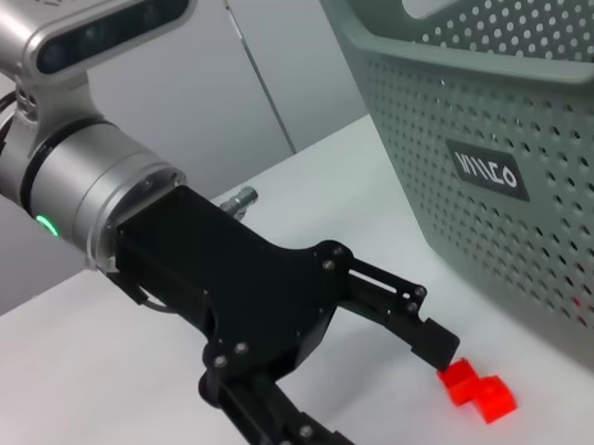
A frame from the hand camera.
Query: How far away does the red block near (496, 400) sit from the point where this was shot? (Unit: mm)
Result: 348 millimetres
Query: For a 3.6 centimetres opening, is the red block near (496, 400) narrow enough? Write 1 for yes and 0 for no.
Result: 1
